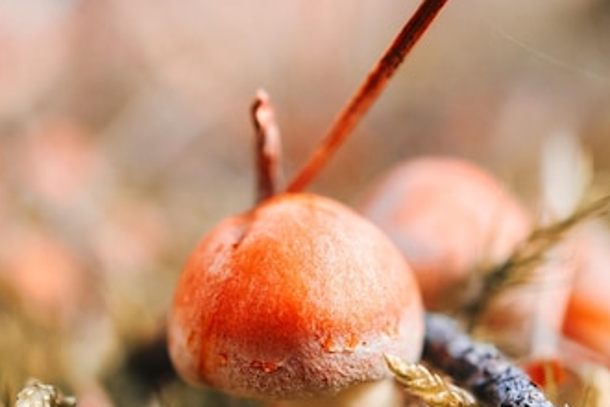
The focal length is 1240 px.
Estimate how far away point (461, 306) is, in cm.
15.5
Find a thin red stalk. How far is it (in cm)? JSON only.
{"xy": [267, 147], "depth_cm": 13.1}
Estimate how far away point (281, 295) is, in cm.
11.9
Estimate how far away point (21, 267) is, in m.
0.202
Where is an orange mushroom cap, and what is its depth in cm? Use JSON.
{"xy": [292, 302], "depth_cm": 11.9}
